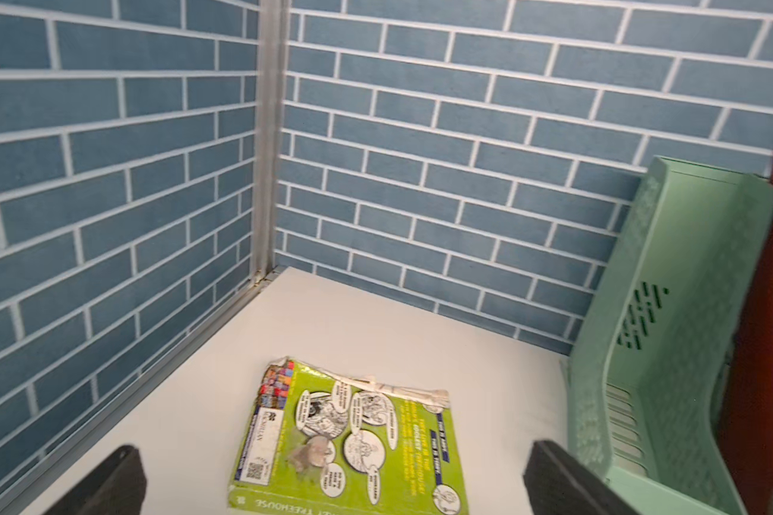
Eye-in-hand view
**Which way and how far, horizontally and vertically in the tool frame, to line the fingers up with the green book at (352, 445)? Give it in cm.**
right 1.5 cm and down 23.8 cm

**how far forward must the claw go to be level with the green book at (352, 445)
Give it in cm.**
17.1 cm

